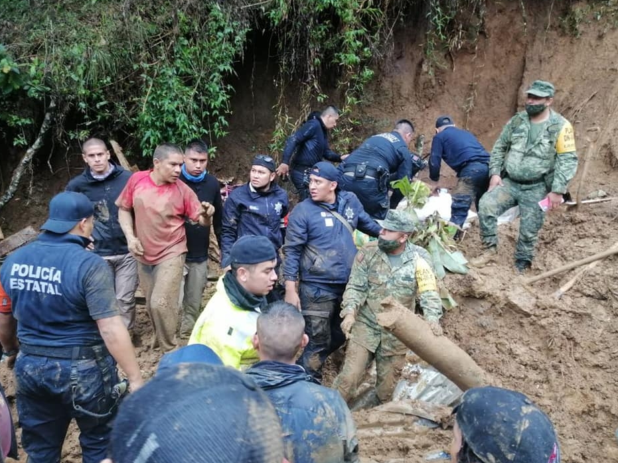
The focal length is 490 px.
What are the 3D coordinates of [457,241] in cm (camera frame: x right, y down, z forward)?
(206, 13, 680)

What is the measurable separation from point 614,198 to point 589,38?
11.8ft

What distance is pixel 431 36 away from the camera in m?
9.37

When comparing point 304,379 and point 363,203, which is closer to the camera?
point 304,379

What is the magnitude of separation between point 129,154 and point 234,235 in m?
3.98

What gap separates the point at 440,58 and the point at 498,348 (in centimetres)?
659

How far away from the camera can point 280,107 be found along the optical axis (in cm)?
899

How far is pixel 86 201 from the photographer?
3164mm

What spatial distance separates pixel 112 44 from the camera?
7.30m

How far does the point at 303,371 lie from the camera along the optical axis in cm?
235

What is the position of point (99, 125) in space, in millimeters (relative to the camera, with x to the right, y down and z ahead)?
(-3353, -1708, 7885)

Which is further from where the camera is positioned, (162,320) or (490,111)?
(490,111)

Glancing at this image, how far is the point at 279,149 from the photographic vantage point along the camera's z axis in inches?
345

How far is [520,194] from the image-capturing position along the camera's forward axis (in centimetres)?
563

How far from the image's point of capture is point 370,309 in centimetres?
432

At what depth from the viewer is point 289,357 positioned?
2.33 metres

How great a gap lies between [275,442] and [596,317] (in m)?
4.97

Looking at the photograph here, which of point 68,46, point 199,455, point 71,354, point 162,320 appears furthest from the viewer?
point 68,46

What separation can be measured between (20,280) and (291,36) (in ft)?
21.4

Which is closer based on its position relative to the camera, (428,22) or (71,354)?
(71,354)

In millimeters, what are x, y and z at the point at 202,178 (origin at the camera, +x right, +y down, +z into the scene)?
(-1123, -554, 5167)

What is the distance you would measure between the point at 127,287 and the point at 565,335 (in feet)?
14.7

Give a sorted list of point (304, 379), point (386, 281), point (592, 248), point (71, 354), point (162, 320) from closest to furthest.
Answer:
point (304, 379) → point (71, 354) → point (386, 281) → point (162, 320) → point (592, 248)
